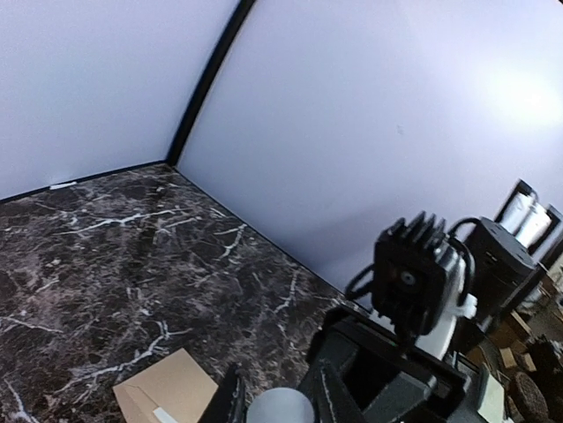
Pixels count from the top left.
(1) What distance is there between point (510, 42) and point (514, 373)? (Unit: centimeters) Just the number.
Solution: 319
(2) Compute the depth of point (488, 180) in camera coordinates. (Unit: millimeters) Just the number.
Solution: 589
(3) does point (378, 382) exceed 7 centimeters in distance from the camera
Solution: Yes
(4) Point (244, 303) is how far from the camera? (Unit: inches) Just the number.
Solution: 21
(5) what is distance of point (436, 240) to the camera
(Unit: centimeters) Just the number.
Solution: 11
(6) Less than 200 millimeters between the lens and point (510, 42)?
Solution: No
